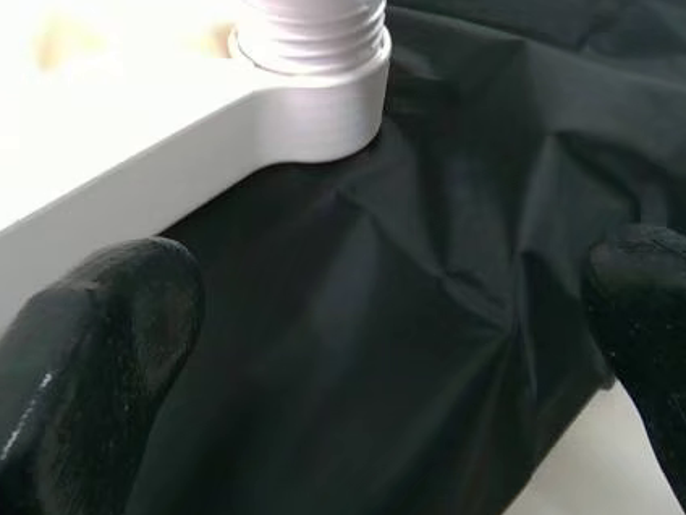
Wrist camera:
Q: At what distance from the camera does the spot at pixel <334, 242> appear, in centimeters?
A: 19.0
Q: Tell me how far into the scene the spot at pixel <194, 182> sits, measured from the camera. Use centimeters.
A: 19.2
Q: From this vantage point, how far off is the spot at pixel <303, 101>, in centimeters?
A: 20.2
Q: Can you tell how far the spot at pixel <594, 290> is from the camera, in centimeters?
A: 10.0
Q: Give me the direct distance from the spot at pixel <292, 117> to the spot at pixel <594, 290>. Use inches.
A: 5.0
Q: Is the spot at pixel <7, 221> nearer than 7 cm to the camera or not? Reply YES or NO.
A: NO.
